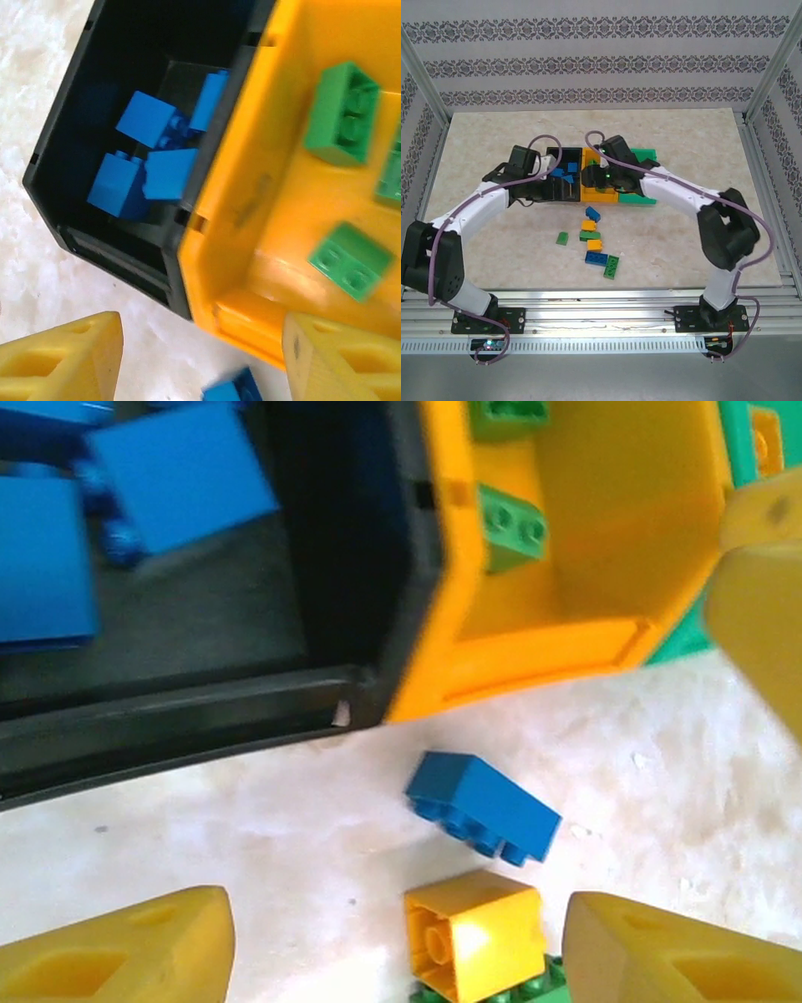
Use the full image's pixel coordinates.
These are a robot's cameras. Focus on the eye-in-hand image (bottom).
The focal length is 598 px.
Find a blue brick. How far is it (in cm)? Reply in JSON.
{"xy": [483, 808], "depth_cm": 20.6}
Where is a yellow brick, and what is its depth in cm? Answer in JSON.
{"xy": [473, 938], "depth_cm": 20.1}
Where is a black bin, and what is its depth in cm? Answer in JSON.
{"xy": [149, 720], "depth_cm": 14.5}
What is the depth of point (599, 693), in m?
0.28
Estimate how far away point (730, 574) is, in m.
0.10
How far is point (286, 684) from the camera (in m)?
0.16
